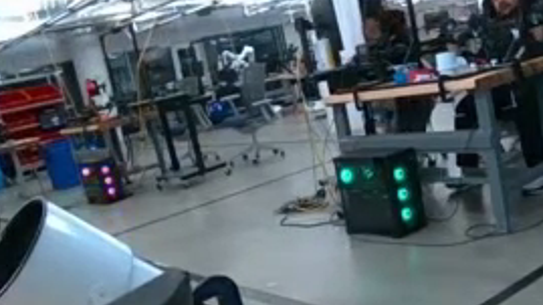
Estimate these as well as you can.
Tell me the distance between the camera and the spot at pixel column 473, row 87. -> 323 cm
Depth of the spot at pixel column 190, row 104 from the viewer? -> 585 cm
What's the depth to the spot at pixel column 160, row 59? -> 587 cm
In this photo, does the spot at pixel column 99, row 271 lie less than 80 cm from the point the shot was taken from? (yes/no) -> yes
